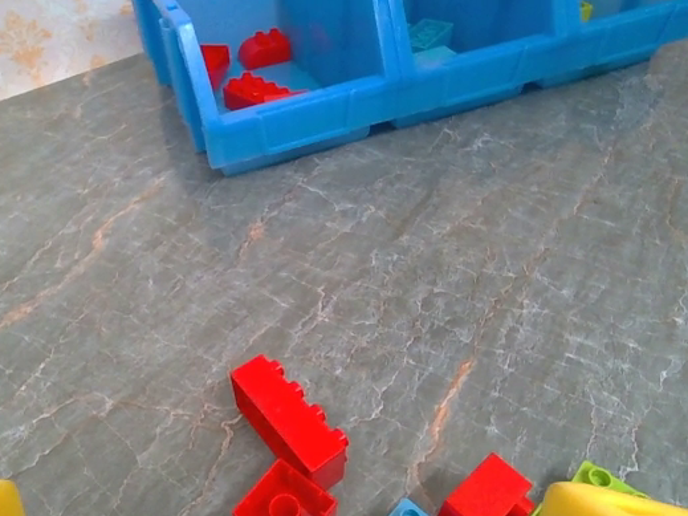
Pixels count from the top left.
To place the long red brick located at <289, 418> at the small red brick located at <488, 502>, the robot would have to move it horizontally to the right in the image.
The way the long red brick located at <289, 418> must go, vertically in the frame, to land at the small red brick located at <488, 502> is down.
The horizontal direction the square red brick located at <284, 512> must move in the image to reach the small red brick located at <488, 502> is right.
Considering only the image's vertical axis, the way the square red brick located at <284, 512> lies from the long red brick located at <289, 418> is down.
